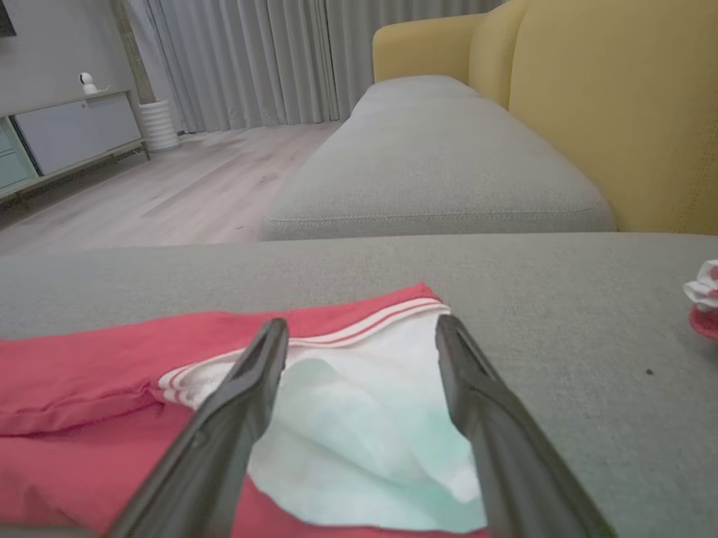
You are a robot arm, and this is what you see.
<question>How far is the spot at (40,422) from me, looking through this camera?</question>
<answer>approximately 180 millimeters</answer>
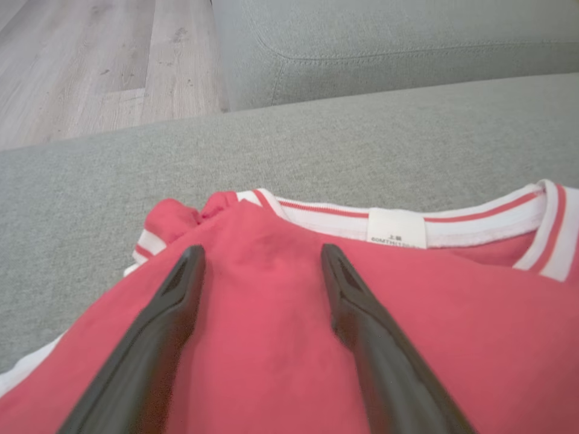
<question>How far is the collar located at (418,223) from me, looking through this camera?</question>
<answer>approximately 142 millimeters</answer>
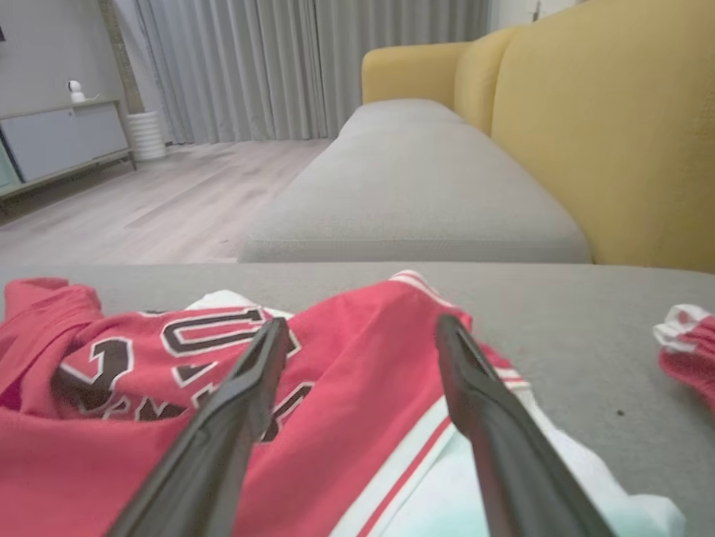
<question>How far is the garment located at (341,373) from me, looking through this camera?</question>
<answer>approximately 180 millimeters</answer>
